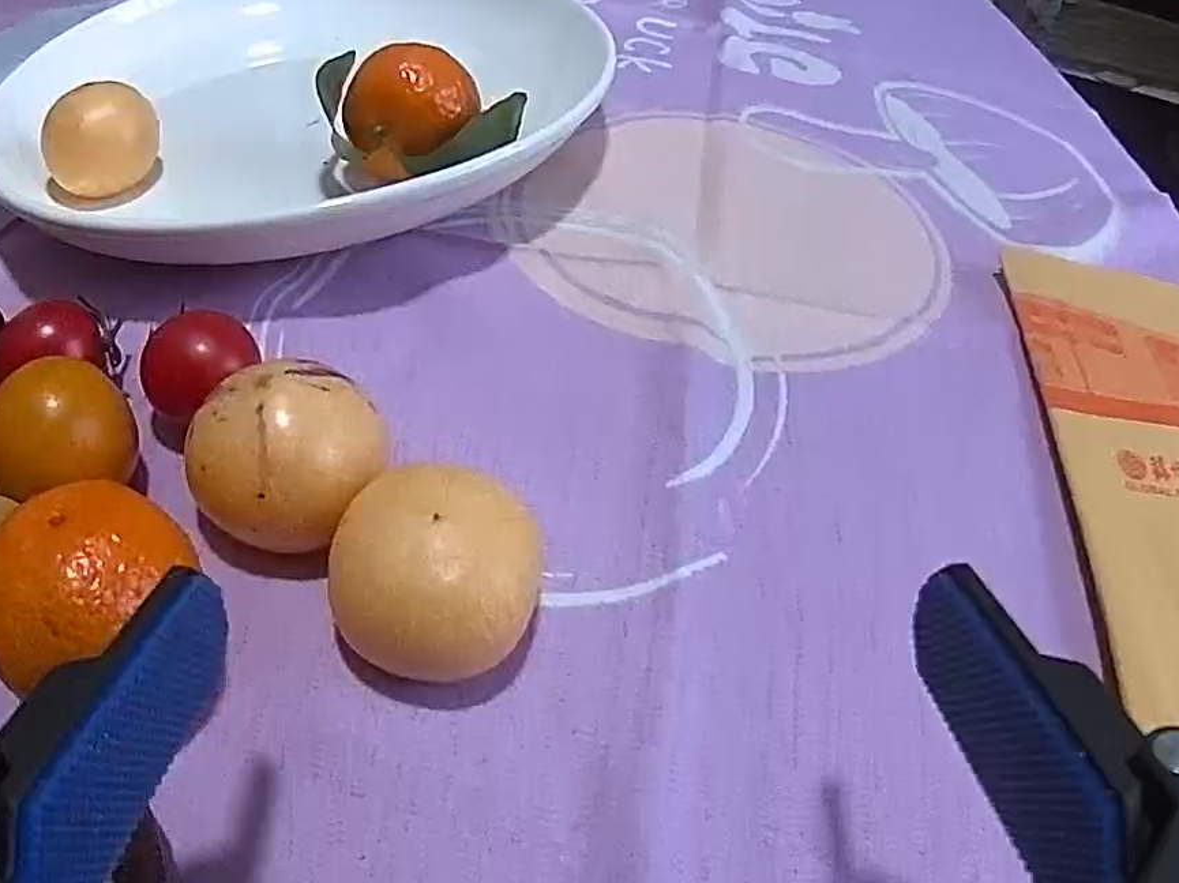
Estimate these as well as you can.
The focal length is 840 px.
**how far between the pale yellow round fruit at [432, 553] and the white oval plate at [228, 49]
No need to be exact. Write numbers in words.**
thirty-two centimetres

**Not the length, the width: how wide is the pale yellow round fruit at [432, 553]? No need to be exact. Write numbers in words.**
four centimetres

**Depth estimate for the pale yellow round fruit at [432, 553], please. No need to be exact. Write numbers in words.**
fifteen centimetres

